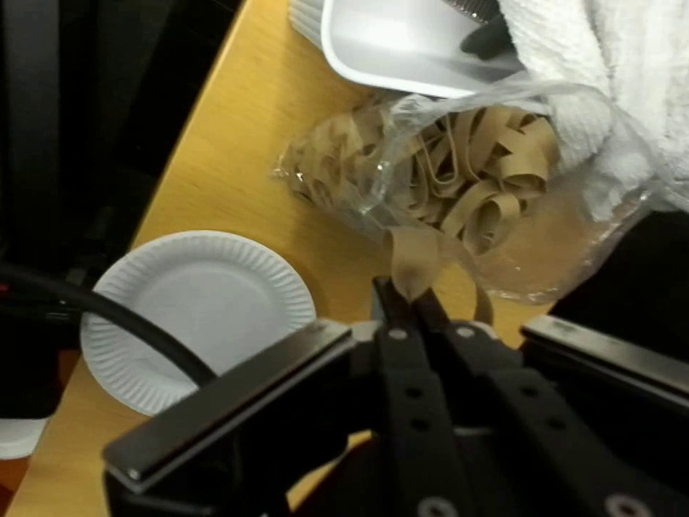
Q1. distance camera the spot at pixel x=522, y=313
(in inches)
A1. Depth: 25in.

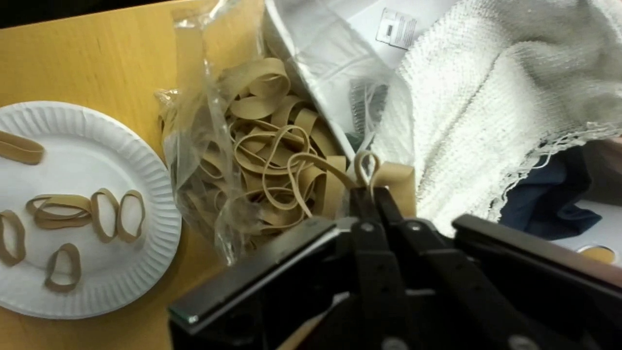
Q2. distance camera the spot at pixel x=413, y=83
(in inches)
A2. Depth: 12in.

